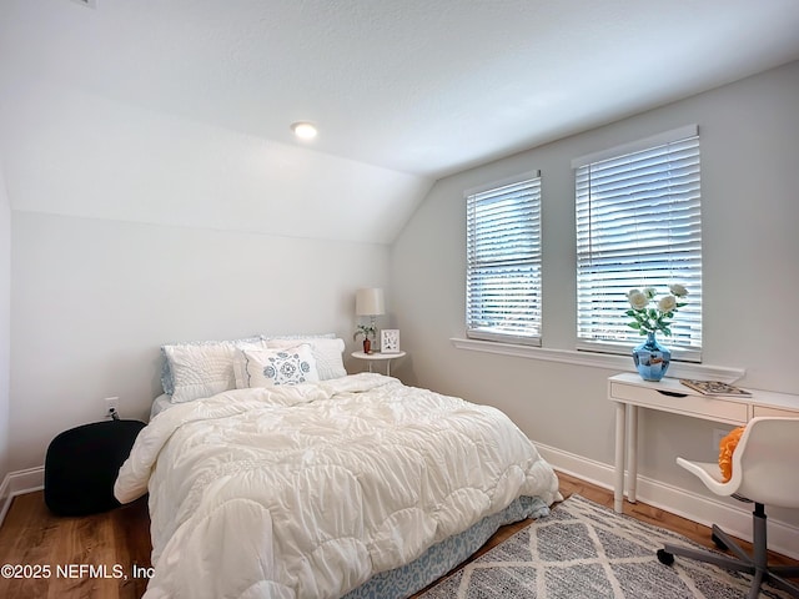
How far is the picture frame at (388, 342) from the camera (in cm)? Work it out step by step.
Edges: (390, 328), (390, 353)
Actual span ≈ 24.0 cm
Span in the image = 353 - 328 = 25 px
Focal length ≈ 410 px
Depth = focal length × actual span / span in the image = 410 × 24.0 / 25 = 393.6 cm
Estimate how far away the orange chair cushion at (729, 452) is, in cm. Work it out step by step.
Edges: (738, 426), (723, 482)
Actual span ≈ 24.7 cm
Span in the image = √((738 - 723)² + (482 - 426)²) = 58 px
Depth = focal length × actual span / span in the image = 410 × 24.7 / 58 = 174.6 cm
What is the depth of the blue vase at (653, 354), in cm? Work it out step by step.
Edges: (635, 347), (662, 378)
Actual span ≈ 22.9 cm
Span in the image = √((662 - 635)² + (378 - 347)²) = 41 px
Depth = focal length × actual span / span in the image = 410 × 22.9 / 41 = 229.0 cm
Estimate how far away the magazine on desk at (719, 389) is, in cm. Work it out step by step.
Edges: (680, 380), (751, 395)
Actual span ≈ 36.5 cm
Span in the image = √((751 - 680)² + (395 - 380)²) = 73 px
Depth = focal length × actual span / span in the image = 410 × 36.5 / 73 = 205.0 cm
